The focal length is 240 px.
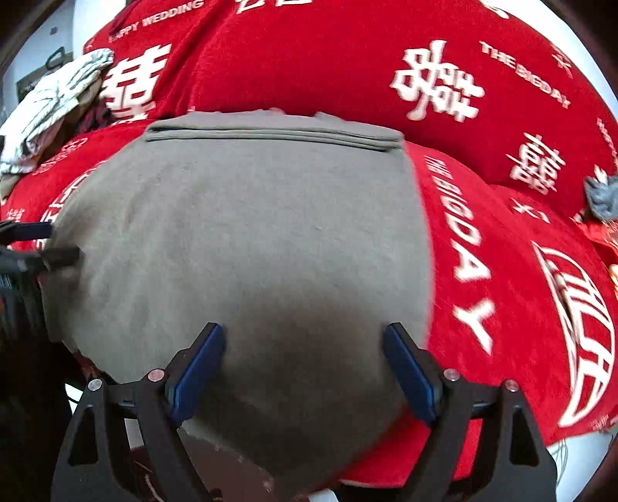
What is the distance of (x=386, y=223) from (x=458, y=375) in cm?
11.8

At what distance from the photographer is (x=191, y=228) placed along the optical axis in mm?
150

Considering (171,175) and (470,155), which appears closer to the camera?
(171,175)

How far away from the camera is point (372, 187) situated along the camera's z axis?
192mm

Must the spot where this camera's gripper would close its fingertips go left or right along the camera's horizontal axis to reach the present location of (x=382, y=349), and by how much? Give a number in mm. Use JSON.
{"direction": "right", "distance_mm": 38}

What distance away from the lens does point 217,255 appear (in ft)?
0.446

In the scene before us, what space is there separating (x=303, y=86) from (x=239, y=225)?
41.5cm

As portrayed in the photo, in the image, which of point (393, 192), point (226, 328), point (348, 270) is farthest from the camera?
point (393, 192)

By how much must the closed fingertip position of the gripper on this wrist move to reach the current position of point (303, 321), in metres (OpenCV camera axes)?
(-0.001, -0.008, -0.014)

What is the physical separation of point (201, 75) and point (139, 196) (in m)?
0.478

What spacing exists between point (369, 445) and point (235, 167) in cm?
23.3

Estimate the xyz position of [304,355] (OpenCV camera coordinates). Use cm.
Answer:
(0.0, 4.3, 10.5)

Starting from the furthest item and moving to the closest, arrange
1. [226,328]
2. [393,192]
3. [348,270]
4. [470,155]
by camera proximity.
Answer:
[470,155] > [393,192] > [348,270] > [226,328]

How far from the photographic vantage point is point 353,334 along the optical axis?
0.112 m

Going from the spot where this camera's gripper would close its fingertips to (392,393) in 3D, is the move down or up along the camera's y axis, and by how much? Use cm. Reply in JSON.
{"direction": "down", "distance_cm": 2.5}

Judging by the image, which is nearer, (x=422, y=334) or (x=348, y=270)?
(x=422, y=334)

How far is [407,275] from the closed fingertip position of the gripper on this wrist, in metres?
0.068

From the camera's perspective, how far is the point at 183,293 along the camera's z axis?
0.119 m

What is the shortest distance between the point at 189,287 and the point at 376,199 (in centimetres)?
15.1

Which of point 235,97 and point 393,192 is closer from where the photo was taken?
point 393,192

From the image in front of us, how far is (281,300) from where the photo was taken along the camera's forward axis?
121mm

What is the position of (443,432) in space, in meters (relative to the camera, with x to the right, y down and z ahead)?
(0.039, 0.047, 0.045)

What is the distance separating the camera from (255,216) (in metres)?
0.159

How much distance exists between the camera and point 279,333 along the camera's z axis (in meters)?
0.111

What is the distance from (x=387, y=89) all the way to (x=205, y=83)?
0.423 metres

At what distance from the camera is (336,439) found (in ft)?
0.277

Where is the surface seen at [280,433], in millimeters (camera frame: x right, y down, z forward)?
(-10, 75, 85)
